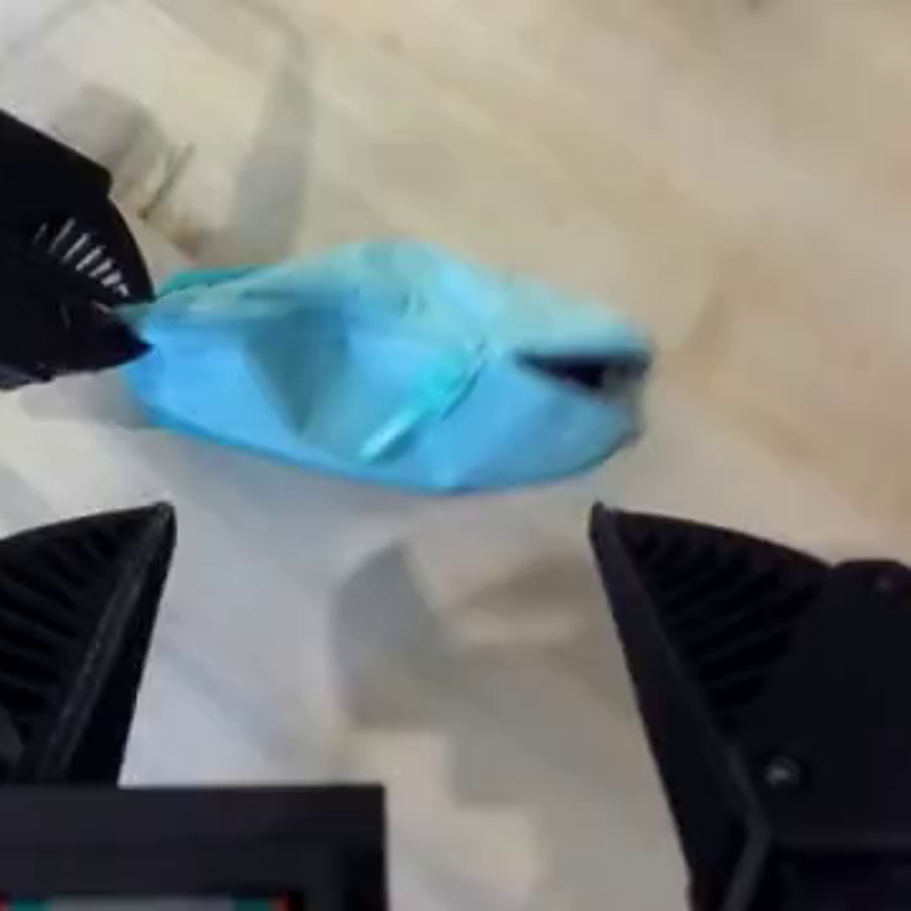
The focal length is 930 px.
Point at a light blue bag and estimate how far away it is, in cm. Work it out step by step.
Position in the image: (390, 365)
Opposite edges: (130, 311), (635, 407)
Size in the image = √((635 − 130)² + (407 − 311)²) = 514 px
True size ≈ 19.9 cm
Distance from the camera = focal length × true size ÷ size in the image = 930 × 19.9 ÷ 514 = 36.0 cm
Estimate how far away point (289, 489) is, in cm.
43.4
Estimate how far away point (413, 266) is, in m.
0.37
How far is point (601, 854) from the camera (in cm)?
39.2
